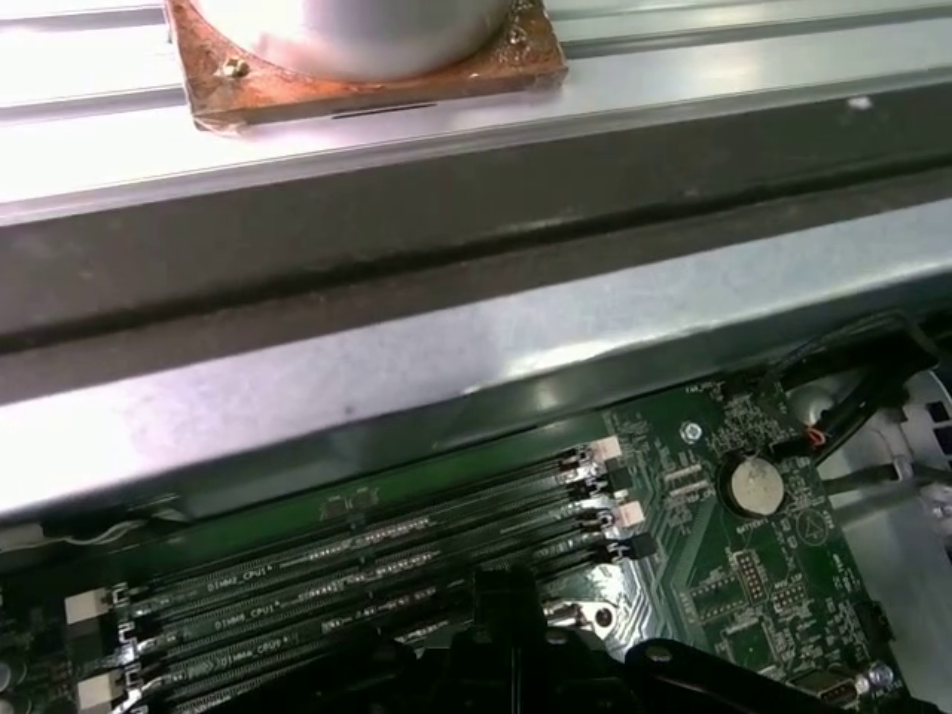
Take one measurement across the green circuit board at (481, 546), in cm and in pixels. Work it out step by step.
True size ≈ 24.3 cm
Endpoints: (74, 549), (846, 545)
Size in pixels = √((846 − 74)² + (549 − 545)²) = 772 px
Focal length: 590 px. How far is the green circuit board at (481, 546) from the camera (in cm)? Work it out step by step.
Distance from the camera = focal length × true size / size in pixels = 590 × 24.3 / 772 = 18.6 cm
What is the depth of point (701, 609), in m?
0.191
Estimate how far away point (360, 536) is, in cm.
17.7
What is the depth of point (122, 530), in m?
0.152
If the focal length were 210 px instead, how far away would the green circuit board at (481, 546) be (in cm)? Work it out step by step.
Distance from the camera = focal length × true size / size in pixels = 210 × 24.3 / 772 = 6.6 cm
